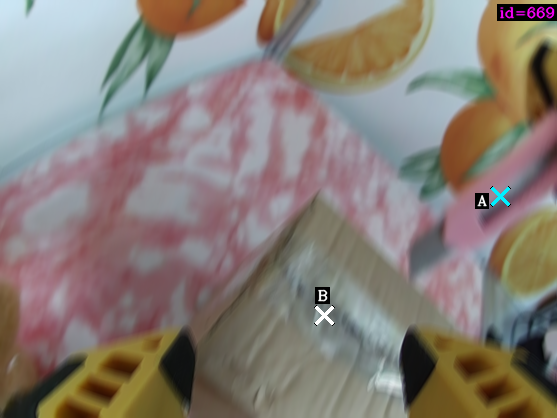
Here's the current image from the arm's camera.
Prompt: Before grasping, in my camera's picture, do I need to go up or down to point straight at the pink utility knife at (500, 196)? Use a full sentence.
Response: Seen from the hand camera, aiming at the pink utility knife at (500, 196) calls for a shift up.

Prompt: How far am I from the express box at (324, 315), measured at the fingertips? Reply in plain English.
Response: Distance from the fingertips to the express box at (324, 315): 0.061 m.

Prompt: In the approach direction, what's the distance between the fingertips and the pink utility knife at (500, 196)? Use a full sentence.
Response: Along the gripper's pointing direction, the pink utility knife at (500, 196) lies ahead of the fingertips by 0.024 m.

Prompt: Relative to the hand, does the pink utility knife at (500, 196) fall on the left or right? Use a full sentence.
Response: To bring the tool in line with the pink utility knife at (500, 196), nudge it right.

